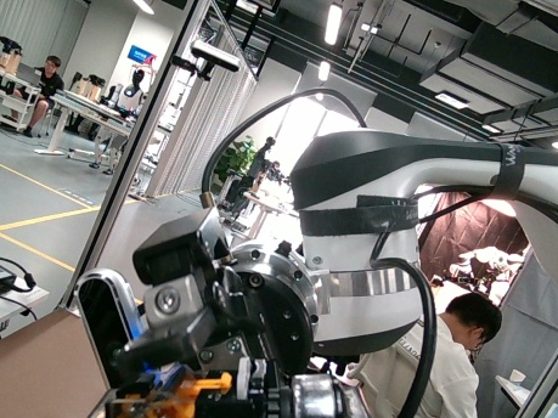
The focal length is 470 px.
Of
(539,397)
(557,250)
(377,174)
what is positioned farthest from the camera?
(539,397)

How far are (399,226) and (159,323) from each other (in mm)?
276

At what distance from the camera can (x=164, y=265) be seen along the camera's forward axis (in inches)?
7.83

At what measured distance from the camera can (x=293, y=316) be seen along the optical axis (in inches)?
11.33

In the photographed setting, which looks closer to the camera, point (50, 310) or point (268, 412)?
point (268, 412)

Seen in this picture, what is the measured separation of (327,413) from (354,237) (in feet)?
0.941

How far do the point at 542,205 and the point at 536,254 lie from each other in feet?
0.264

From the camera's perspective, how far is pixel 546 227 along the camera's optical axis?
454mm

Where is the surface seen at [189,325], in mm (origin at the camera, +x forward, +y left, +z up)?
(171, 33, -43)

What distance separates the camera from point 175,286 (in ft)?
0.621

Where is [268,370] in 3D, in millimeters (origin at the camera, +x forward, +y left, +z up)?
(143, 3, -50)

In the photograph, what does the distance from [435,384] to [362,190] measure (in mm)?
1695

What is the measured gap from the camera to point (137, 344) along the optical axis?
0.165m

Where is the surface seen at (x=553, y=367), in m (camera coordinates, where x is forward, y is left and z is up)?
(1.202, -0.703, -0.407)

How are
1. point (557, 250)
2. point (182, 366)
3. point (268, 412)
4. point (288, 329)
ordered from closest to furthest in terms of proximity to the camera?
point (268, 412), point (182, 366), point (288, 329), point (557, 250)

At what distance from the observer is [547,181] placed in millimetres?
421

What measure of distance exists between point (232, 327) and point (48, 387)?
2.714 feet

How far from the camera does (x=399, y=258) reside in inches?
16.00

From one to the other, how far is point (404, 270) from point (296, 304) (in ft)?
0.491

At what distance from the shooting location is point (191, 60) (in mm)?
1111

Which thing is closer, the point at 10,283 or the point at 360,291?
the point at 360,291

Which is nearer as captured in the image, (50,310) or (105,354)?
(105,354)

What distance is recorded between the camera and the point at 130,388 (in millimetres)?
129
